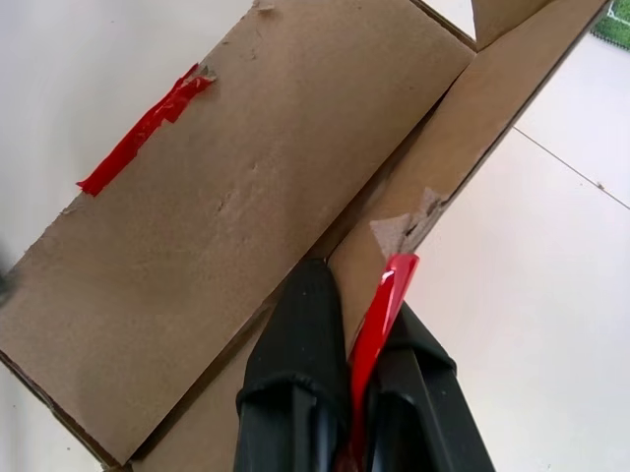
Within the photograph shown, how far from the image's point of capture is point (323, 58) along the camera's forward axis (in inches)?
4.22

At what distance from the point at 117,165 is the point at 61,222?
2.2cm

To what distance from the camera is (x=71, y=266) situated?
102mm

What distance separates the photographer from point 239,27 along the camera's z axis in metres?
0.107

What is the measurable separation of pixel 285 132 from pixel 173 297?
53 millimetres

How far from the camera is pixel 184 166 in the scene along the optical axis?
104mm

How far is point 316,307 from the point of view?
0.223ft

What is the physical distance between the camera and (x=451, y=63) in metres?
0.109

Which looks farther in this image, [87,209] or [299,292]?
[87,209]

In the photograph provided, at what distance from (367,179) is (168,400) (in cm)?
7.7

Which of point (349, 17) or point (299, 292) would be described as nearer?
point (299, 292)

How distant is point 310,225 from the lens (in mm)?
102

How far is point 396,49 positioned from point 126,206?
8.6 centimetres

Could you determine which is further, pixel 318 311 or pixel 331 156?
pixel 331 156

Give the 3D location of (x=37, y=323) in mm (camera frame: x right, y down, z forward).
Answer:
(-71, 24, 101)

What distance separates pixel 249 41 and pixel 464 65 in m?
0.061

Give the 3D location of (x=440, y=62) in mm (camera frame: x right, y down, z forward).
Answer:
(38, -49, 109)

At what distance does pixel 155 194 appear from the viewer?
0.338ft

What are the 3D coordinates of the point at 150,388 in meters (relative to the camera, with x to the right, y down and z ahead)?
(-0.040, 0.040, 0.099)

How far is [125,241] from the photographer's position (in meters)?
0.102

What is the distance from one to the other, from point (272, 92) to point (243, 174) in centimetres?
2.4
